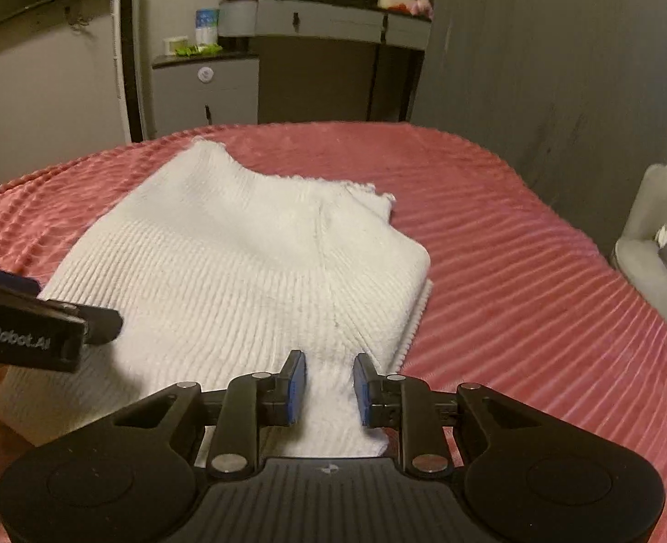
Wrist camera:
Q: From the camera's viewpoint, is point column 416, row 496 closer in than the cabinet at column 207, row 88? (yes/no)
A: Yes.
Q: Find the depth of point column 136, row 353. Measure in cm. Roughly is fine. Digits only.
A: 13
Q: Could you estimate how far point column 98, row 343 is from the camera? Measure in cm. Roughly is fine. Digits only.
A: 12
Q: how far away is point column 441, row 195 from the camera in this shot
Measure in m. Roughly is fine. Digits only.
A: 0.32
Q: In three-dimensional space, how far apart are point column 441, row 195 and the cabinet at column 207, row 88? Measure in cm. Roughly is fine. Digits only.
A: 105
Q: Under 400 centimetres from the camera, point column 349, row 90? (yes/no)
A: Yes.
